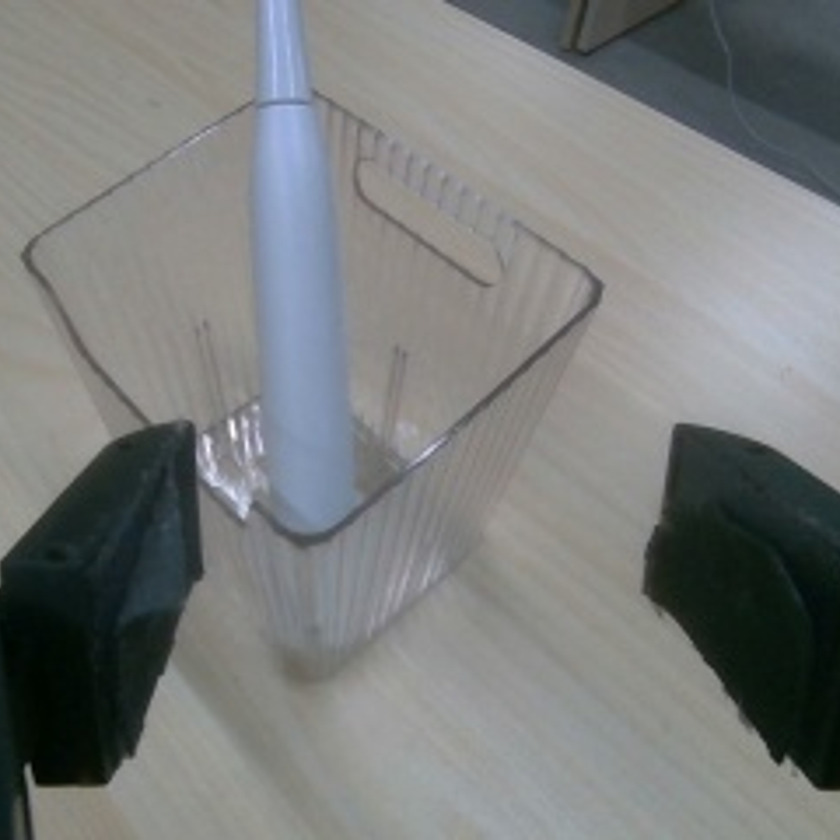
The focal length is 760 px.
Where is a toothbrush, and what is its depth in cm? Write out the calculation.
Pixel: (302, 351)
Opposite edges: (255, 271), (339, 265)
Apparent size = sqrt((339 - 255)^2 + (271 - 265)^2) = 84 px
Real size: about 2.2 cm
Depth = focal length * real size / apparent size = 760 * 2.2 / 84 = 19.9 cm
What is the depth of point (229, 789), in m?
0.212
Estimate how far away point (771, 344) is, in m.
0.318
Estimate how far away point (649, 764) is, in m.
0.221
